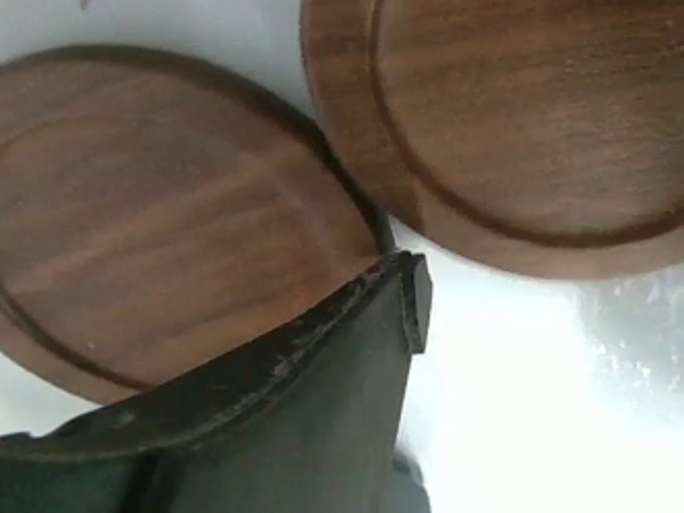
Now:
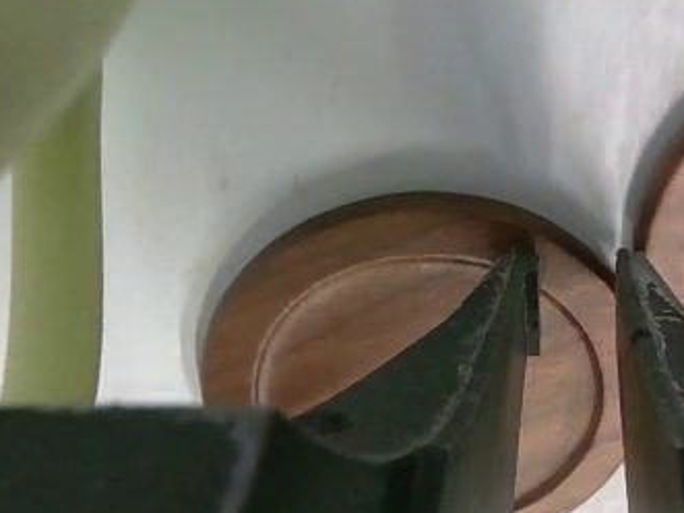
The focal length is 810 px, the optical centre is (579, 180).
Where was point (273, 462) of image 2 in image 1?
on the gripper
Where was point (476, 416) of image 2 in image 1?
on the gripper
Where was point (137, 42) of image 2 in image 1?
out of view
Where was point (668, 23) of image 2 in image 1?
out of view
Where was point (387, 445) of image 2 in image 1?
on the gripper
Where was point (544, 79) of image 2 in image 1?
out of view
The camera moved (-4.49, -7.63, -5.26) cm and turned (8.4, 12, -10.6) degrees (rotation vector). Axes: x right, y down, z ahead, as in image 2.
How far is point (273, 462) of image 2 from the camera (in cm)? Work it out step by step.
Same point in image 1: it moves with the camera, so can't triangulate
Depth by eye ≈ 4.0 cm
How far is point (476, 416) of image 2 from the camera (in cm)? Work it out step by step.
Same point in image 1: it moves with the camera, so can't triangulate
Depth by eye ≈ 9.2 cm
